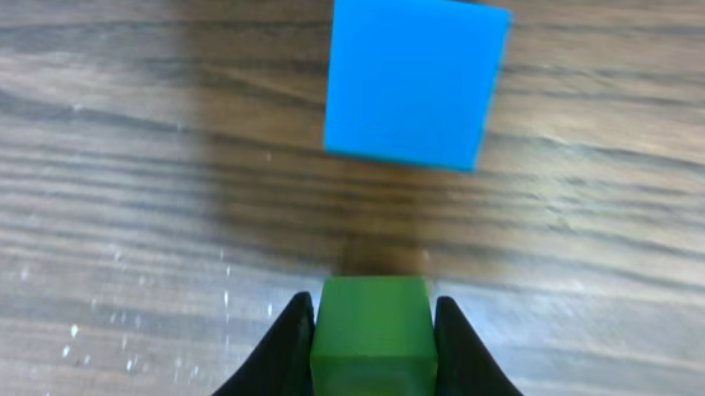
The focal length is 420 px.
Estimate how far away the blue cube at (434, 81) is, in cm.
6.9
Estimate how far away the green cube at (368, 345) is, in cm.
8.3
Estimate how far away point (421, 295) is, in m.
0.095
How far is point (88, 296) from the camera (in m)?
0.123
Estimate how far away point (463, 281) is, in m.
0.113
